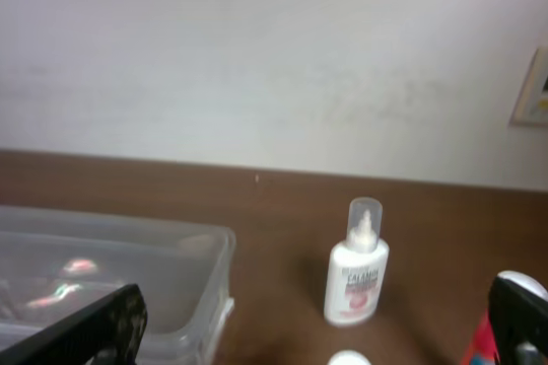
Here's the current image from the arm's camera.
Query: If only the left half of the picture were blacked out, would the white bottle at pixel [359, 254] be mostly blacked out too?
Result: no
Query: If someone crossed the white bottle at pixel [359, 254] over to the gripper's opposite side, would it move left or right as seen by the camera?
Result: left
